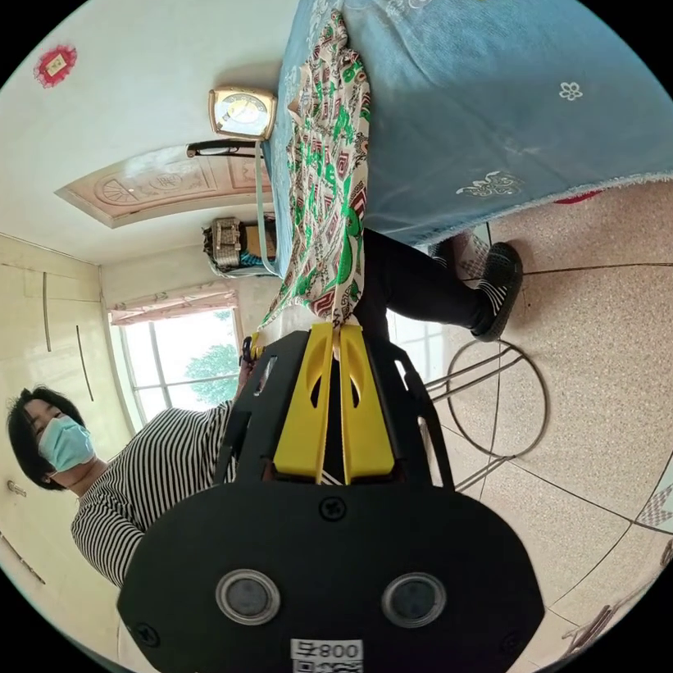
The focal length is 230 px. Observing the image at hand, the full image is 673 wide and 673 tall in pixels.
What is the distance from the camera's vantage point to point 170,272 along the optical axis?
2.72 m

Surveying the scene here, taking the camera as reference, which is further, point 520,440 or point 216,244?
point 216,244

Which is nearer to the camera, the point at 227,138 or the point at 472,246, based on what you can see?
the point at 472,246

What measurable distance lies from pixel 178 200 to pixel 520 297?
277.5 cm

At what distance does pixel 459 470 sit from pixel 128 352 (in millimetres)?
4454

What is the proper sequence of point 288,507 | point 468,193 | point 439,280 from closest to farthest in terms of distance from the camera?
point 288,507, point 468,193, point 439,280

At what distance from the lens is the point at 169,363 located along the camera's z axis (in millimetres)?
3088

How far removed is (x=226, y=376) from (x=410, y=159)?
148.88 inches

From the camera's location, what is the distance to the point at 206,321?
3.13 metres

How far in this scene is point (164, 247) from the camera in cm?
258.3

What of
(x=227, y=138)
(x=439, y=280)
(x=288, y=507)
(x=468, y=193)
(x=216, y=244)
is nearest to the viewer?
(x=288, y=507)

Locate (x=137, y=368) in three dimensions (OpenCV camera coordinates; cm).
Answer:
(-329.9, 55.4, 293.4)

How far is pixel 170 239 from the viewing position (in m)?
2.40

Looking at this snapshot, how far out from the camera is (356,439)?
6.7 cm

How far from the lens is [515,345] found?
0.61 meters

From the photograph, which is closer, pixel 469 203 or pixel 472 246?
pixel 469 203

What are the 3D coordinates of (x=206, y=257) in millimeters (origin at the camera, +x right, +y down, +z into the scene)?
(-1870, -1118, 2862)

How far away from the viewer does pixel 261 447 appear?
6.3 cm

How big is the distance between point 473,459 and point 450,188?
103.3 cm

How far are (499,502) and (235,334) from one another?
341.8 centimetres

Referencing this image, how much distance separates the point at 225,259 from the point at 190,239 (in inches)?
35.46

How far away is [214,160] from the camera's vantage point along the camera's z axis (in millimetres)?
1323

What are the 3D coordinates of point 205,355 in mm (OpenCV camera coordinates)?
(-2050, 304, 3245)
